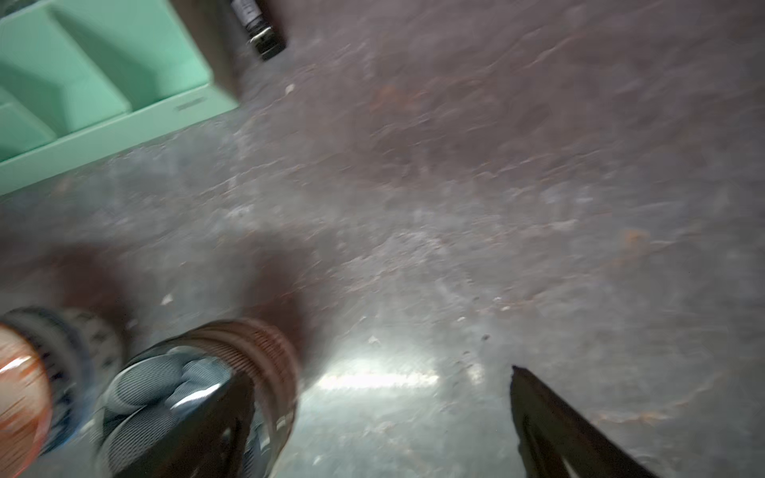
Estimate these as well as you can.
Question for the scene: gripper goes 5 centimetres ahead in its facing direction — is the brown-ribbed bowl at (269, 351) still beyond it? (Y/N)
Y

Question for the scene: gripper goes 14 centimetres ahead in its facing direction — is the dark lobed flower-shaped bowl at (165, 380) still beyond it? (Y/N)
N

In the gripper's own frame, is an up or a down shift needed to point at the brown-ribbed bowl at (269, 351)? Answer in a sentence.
For pointing at the brown-ribbed bowl at (269, 351), the required vertical shift in the gripper's own frame is down.

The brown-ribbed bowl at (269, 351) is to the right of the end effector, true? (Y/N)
N

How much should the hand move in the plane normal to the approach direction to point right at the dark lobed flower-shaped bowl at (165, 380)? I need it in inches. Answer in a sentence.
The sideways and vertical offset from the gripper's axis to the dark lobed flower-shaped bowl at (165, 380) is 6.1 inches left and 3.5 inches down.

